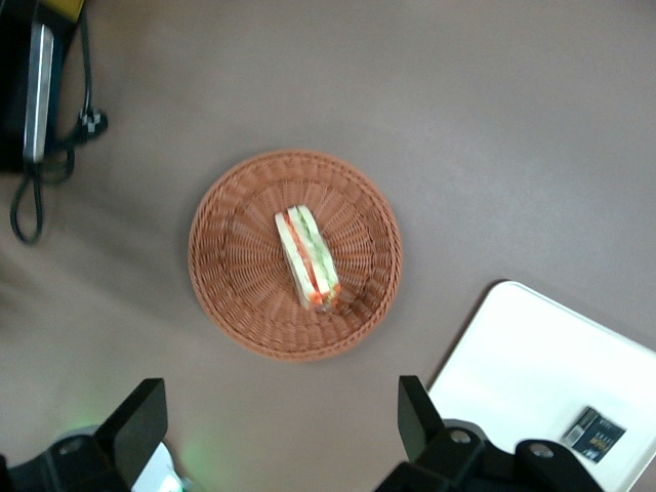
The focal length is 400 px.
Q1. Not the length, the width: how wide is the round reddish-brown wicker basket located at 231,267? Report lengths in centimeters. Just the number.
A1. 29.4

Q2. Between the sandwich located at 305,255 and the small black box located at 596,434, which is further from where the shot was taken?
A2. small black box

